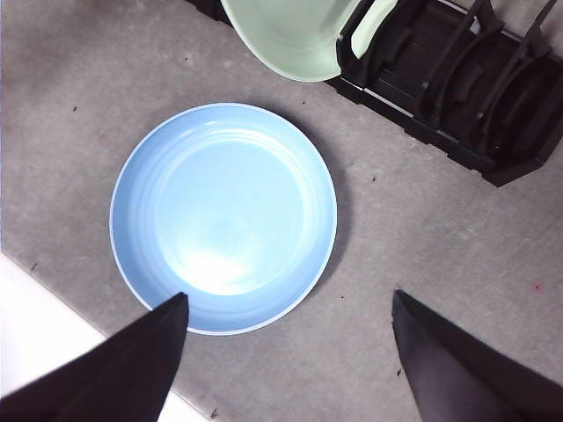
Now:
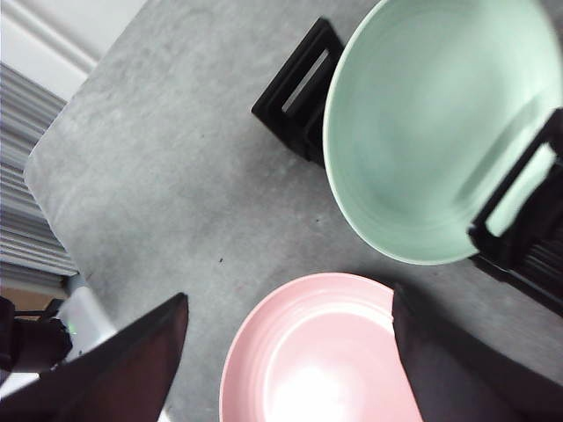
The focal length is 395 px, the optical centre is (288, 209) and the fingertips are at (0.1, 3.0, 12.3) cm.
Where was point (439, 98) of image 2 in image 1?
out of view
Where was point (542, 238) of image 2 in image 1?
[390, 63]
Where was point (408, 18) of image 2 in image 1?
out of view
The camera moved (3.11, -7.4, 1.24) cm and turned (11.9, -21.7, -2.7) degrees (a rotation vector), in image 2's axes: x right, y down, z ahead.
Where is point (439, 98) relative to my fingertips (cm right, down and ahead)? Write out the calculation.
In image 1: out of view, so can't triangulate
Depth ~ 29.3 cm
Right of the camera = (x - centre x) * depth / focal length = (439 - 288) * 29.3 / 395 = 11.2 cm
Down from the camera = (y - centre y) * depth / focal length = (98 - 209) * 29.3 / 395 = -8.2 cm
From the fingertips = (right, down, depth) - fingertips = (11.2, -8.2, 29.3) - (0.1, 3.0, 12.3) = (11.1, -11.2, 17.0) cm
Would closing now pinch that exact spot? no
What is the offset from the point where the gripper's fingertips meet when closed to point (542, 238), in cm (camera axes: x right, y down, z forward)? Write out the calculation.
In image 1: (390, 63)
Lens distortion: small
With the camera's turn undone = (390, 63) rotated by (-11.9, 21.7, 2.7) degrees = (571, 142)
Disparity in y = 142 - 238 = -96 px
Pixels from centre = 142 - 209 = -67 px
Depth = (focal length * move down - pixels from centre * move ahead) / disparity = (395 * (-7.4) - (-67) * 1.24) / (-96) = (-2923 - (-83.08)) / (-96) = -2839.92 / (-96) = 29.6 cm
Right of the camera ~ 18.8 cm
Down from the camera ~ 2.2 cm
From the fingertips = (right, down, depth) - fingertips = (18.8, 2.2, 29.6) - (0.1, 3.0, 12.3) = (18.7, -0.8, 17.3) cm
Would closing now pinch that exact spot? no
